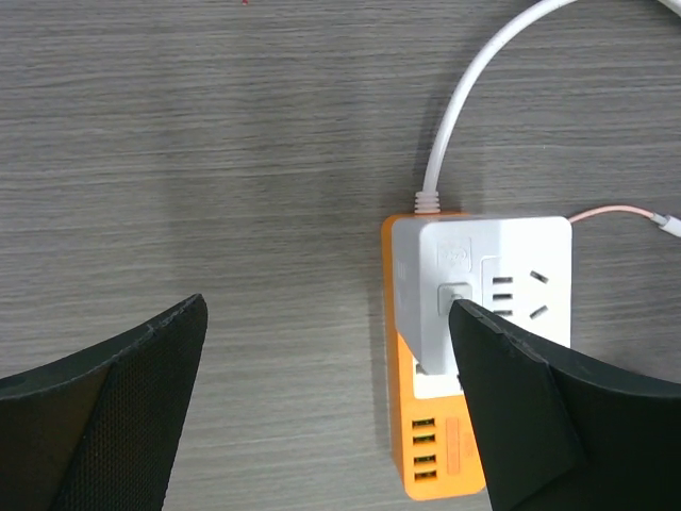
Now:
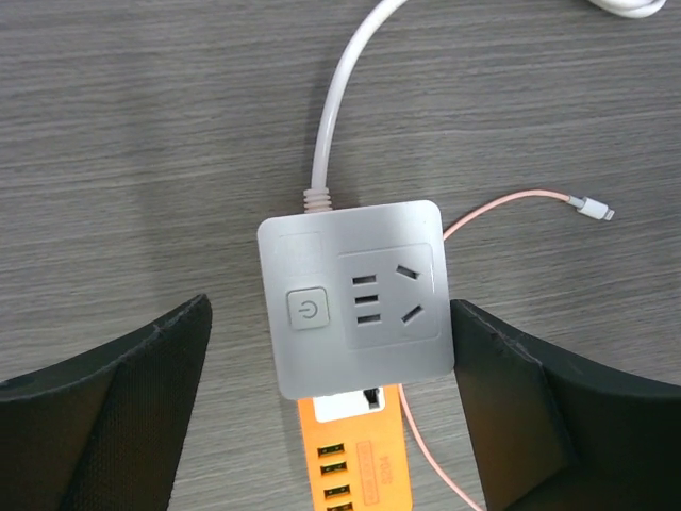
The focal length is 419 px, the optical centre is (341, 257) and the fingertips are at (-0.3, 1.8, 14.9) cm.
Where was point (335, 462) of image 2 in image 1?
[425, 434]
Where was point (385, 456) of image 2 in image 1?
[469, 432]
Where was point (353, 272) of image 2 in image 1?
[494, 273]
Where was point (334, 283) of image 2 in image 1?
[478, 281]
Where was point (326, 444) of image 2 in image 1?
[419, 417]
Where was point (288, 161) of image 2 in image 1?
[401, 163]
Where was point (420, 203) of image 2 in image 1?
[556, 219]
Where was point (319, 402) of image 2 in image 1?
[417, 380]
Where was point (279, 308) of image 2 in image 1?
[429, 298]
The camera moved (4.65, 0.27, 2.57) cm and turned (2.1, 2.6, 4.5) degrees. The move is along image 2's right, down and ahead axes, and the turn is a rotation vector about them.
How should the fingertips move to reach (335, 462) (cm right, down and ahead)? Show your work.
In image 1: (425, 434)
Lens distortion: small
Without the rotation = (425, 434) rotated by (-2.1, -2.6, -4.5) degrees = (421, 444)
Shift in x = 421 - 335 = 86 px
Pixels from centre = 421 - 341 = 80 px
Depth = (focal length * move right - pixels from centre * move ahead) / shift = (419 * 4.65 - 80 * 2.57) / 86 = (1948.35 - 205.6) / 86 = 1742.75 / 86 = 20.3 cm
Right of the camera = (x - centre x) * depth / focal length = (335 - 341) * 20.3 / 419 = -0.3 cm
Down from the camera = (y - centre y) * depth / focal length = (462 - 257) * 20.3 / 419 = 9.9 cm
Offset = (right, down, depth) - fingertips = (-0.3, 9.9, 20.3) - (-0.3, 1.8, 14.9) = (0.0, 8.1, 5.4) cm
Between the fingers? no
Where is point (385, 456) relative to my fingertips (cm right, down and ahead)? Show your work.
In image 1: (469, 432)
Lens distortion: small
Without the rotation = (469, 432) rotated by (-2.1, -2.6, -4.5) degrees = (464, 438)
Shift in x = 464 - 385 = 79 px
Pixels from centre = 464 - 341 = 123 px
Depth = (focal length * move right - pixels from centre * move ahead) / shift = (419 * 4.65 - 123 * 2.57) / 79 = (1948.35 - 316.11) / 79 = 1632.24 / 79 = 20.7 cm
Right of the camera = (x - centre x) * depth / focal length = (385 - 341) * 20.7 / 419 = 2.2 cm
Down from the camera = (y - centre y) * depth / focal length = (456 - 257) * 20.7 / 419 = 9.8 cm
Offset = (right, down, depth) - fingertips = (2.2, 9.8, 20.7) - (-0.3, 1.8, 14.9) = (2.5, 8.0, 5.8) cm
Between the fingers? no
